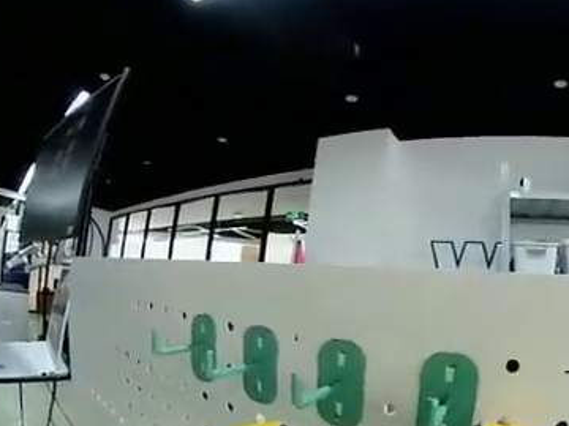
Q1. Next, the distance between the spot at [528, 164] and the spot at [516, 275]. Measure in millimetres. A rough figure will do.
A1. Approx. 2753 mm.

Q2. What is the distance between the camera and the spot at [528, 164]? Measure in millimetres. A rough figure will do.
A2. Approx. 2137 mm.

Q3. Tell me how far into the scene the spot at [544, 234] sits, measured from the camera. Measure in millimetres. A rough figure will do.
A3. Approx. 1895 mm.

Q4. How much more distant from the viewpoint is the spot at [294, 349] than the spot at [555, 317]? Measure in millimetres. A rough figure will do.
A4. Approx. 69 mm.

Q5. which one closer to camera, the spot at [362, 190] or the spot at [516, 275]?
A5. The spot at [516, 275].

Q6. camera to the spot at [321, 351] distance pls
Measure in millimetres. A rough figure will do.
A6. Approx. 153 mm.

